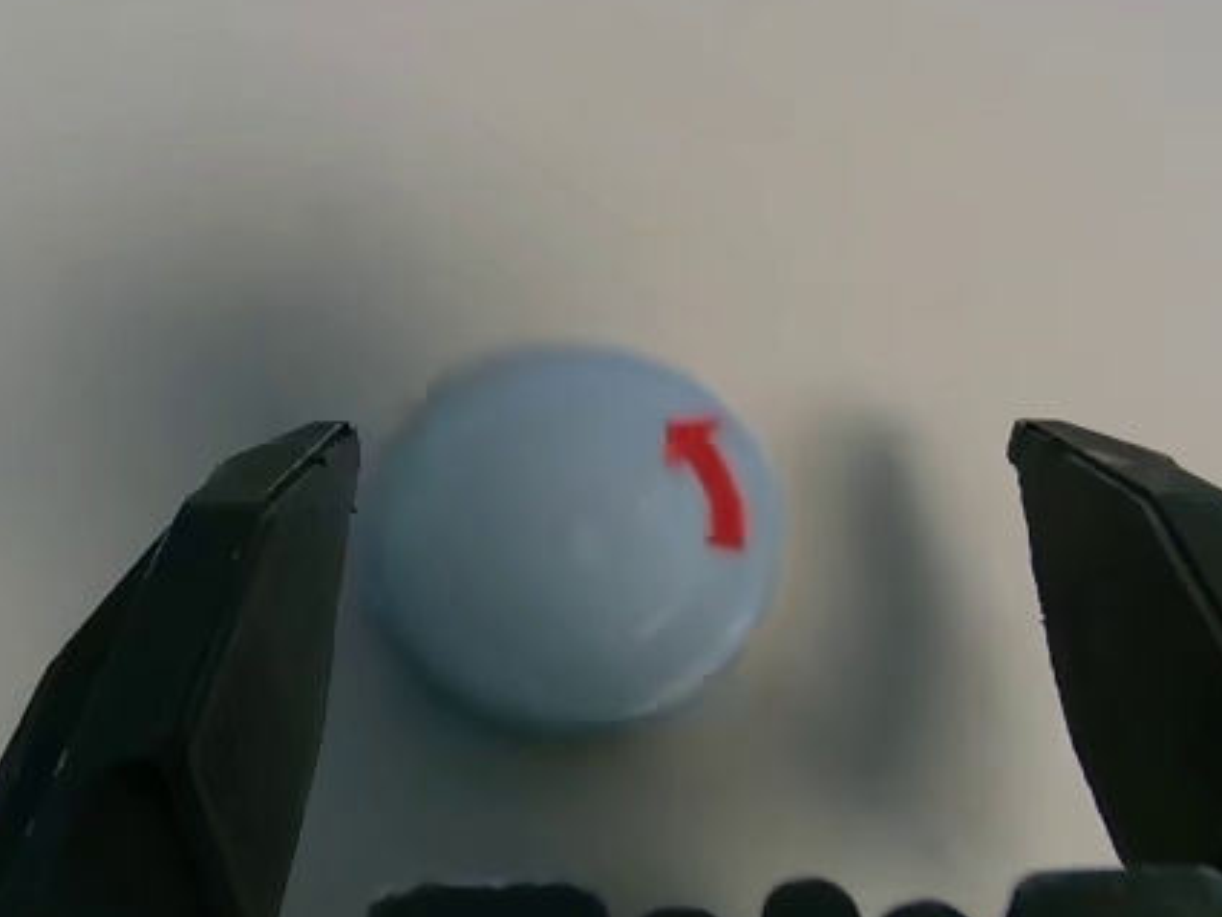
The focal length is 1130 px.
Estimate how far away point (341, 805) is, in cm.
14.1
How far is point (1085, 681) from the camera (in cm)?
10.6
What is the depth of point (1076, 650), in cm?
10.7
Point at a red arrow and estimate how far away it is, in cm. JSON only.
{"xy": [690, 448], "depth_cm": 15.4}
